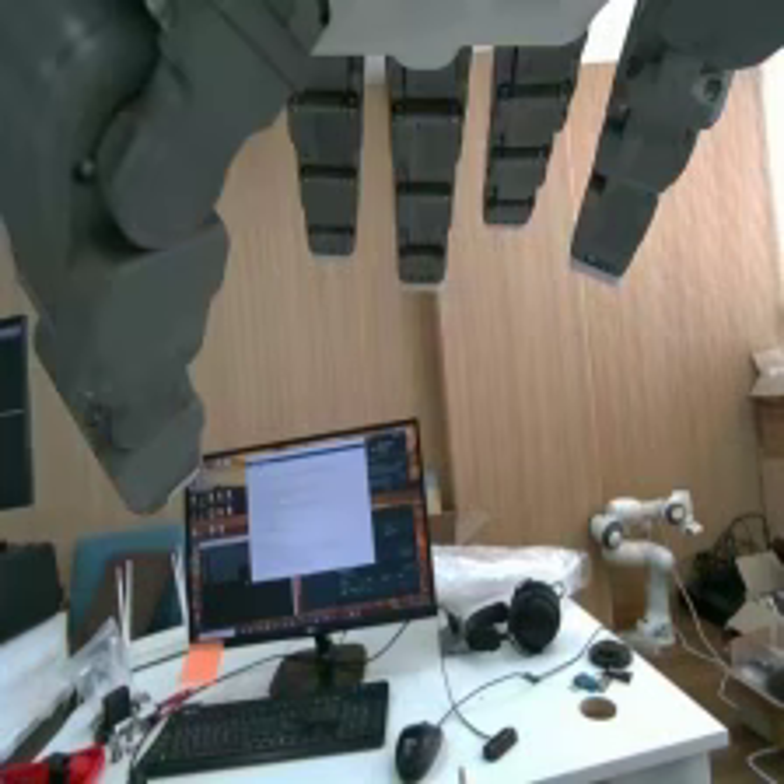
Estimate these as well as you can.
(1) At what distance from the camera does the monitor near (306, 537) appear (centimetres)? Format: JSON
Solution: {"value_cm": 104.4}
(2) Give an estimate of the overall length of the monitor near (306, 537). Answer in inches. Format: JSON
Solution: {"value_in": 20.9}
